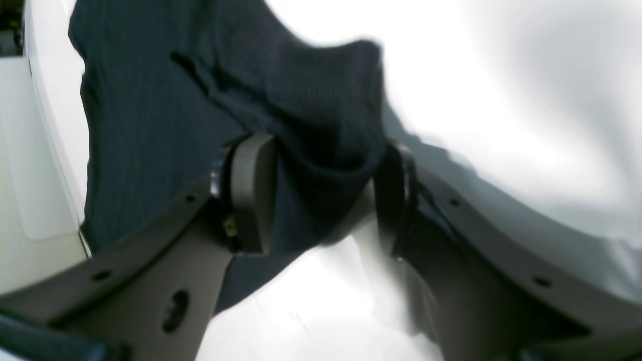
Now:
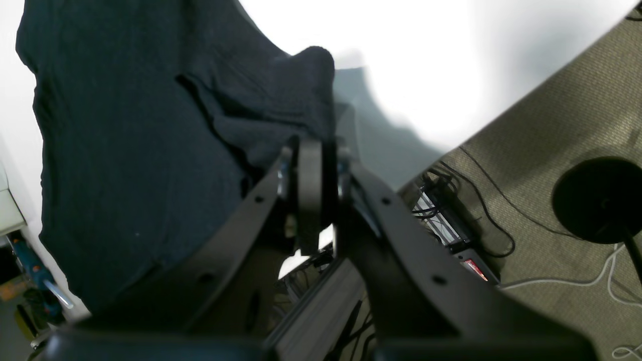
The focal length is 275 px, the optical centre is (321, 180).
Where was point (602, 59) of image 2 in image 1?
out of view
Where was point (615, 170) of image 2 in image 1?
out of view
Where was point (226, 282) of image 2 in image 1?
on the gripper
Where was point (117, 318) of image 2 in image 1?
on the gripper
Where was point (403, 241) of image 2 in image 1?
on the gripper
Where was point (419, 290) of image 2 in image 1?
on the gripper
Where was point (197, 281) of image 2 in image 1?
on the gripper
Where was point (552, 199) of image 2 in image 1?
out of view
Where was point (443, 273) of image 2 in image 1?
on the gripper
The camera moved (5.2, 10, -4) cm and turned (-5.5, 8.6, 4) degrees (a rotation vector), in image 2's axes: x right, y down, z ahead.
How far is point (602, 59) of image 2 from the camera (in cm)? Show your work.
In image 1: out of view, so can't triangulate
Depth ≈ 59.5 cm
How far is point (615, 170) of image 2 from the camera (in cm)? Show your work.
In image 1: out of view, so can't triangulate
Depth ≈ 62.8 cm
